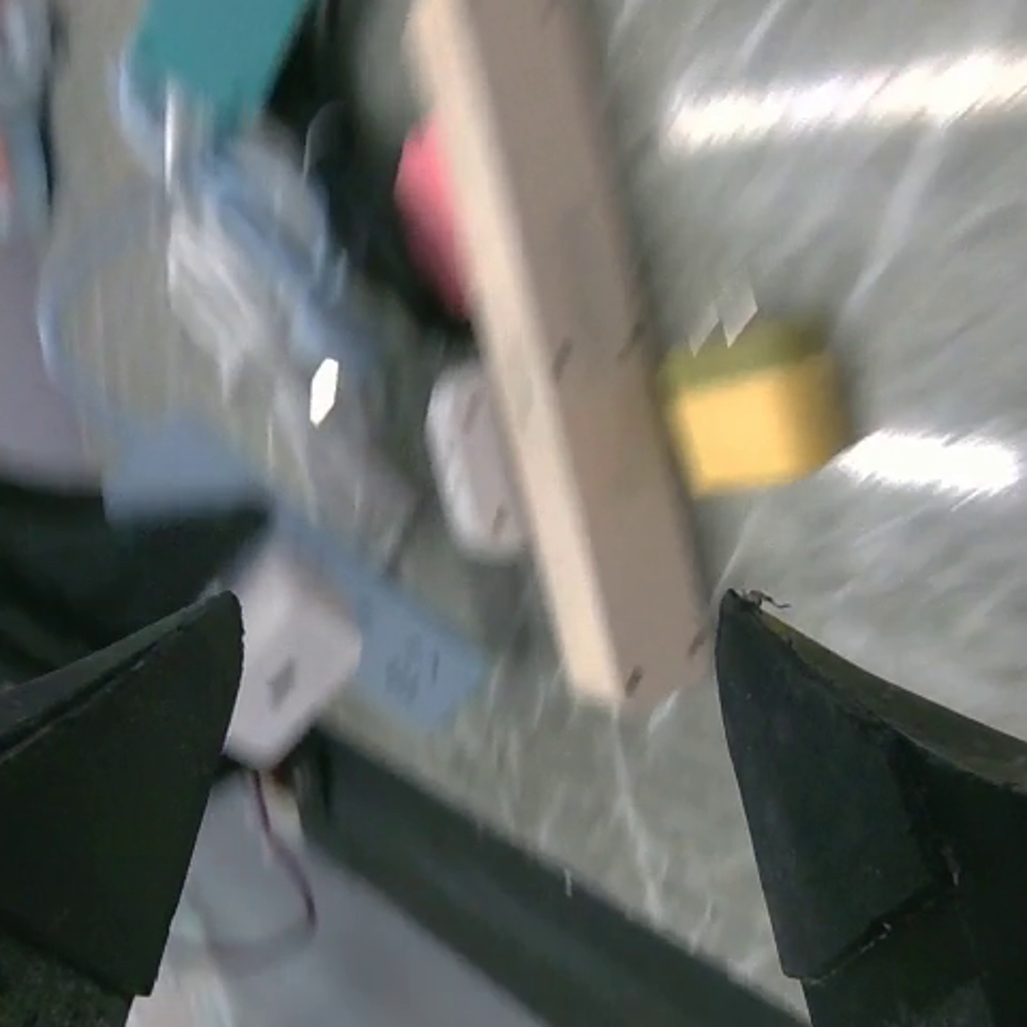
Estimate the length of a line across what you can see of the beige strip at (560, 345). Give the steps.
True size ≈ 5.6 cm
Edge pixels: (487, 364), (638, 326)
Apparent size = sqrt((638 - 487)^2 + (364 - 326)^2) = 156 px
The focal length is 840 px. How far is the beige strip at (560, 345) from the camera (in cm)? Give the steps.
Depth = focal length * true size / apparent size = 840 * 5.6 / 156 = 30.2 cm
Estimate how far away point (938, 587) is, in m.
0.248
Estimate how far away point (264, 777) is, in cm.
65.4
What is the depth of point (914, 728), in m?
0.086
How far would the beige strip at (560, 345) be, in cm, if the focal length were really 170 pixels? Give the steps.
Depth = focal length * true size / apparent size = 170 * 5.6 / 156 = 6.1 cm
